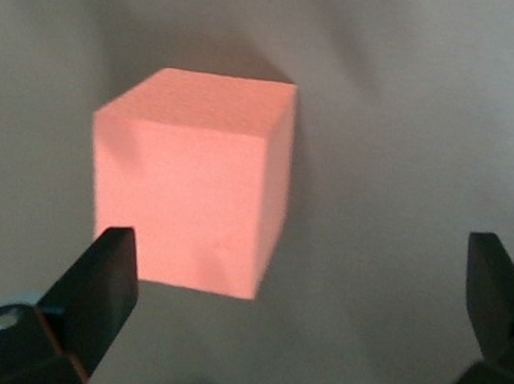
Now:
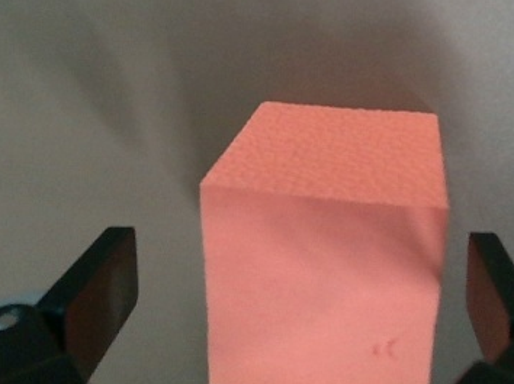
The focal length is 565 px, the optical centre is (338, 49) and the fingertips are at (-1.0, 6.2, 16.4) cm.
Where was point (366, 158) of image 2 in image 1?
[225, 107]
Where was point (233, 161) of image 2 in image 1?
[124, 101]
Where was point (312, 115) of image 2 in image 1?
[199, 78]
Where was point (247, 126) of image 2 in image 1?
[145, 82]
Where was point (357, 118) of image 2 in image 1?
[233, 83]
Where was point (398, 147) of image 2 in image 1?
[254, 102]
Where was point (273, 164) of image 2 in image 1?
[154, 105]
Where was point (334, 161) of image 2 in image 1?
[200, 107]
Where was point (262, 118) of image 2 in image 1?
[159, 78]
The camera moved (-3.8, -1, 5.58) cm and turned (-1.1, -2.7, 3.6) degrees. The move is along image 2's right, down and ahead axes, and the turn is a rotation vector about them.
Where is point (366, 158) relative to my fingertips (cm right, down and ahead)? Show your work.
In image 1: (225, 107)
Lens distortion: small
Corrected for the turn = (225, 107) rotated by (1.1, 2.7, -3.6) degrees = (256, 102)
Shift in x = 256 - 366 = -110 px
Pixels from centre = 256 - 338 = -82 px
Depth = (focal length · move right - pixels from centre · move ahead) / shift = (565 · (-3.8) - (-82) · 5.58) / (-110) = (-2147 - (-457.56)) / (-110) = -1689.44 / (-110) = 15.4 cm
Right of the camera = (x - centre x) · depth / focal length = (366 - 338) · 15.4 / 565 = 0.8 cm
Down from the camera = (y - centre y) · depth / focal length = (158 - 49) · 15.4 / 565 = 3.0 cm
Offset = (right, down, depth) - fingertips = (0.8, 3.0, 15.4) - (-1.0, 6.2, 16.4) = (1.8, -3.2, -1.0) cm
Is that point where the fingertips would close? no
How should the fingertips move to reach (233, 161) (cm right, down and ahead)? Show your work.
In image 1: (124, 101)
Lens distortion: small
Corrected for the turn = (124, 101) rotated by (1.1, 2.7, -3.6) degrees = (158, 102)
Shift in x = 158 - 233 = -75 px
Pixels from centre = 158 - 338 = -180 px
Depth = (focal length · move right - pixels from centre · move ahead) / shift = (565 · (-3.8) - (-180) · 5.58) / (-75) = (-2147 - (-1004.4)) / (-75) = -1142.6 / (-75) = 15.2 cm
Right of the camera = (x - centre x) · depth / focal length = (233 - 338) · 15.2 / 565 = -2.8 cm
Down from the camera = (y - centre y) · depth / focal length = (161 - 49) · 15.2 / 565 = 3.0 cm
Offset = (right, down, depth) - fingertips = (-2.8, 3.0, 15.2) - (-1.0, 6.2, 16.4) = (-1.8, -3.2, -1.2) cm
Is that point where the fingertips would close? no
